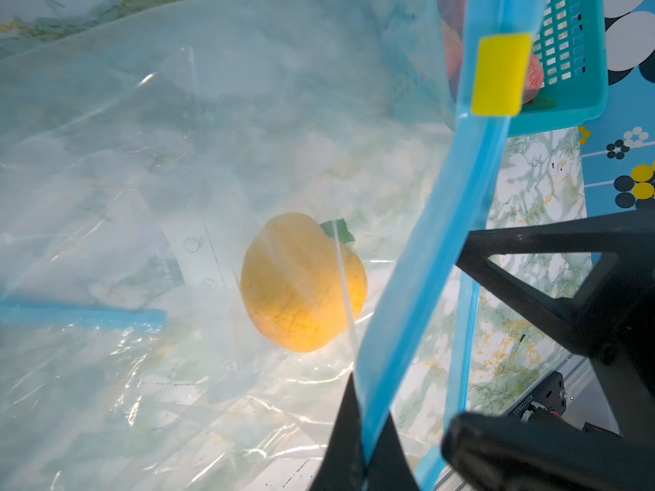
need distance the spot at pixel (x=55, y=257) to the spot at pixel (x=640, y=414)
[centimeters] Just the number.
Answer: 32.0
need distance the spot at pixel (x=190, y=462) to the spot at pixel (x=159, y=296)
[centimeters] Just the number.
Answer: 12.9
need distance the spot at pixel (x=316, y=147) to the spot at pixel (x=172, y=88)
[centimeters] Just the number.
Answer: 11.8
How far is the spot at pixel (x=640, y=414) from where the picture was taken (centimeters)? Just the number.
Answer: 9.4
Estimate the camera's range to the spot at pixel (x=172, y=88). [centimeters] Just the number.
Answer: 21.8
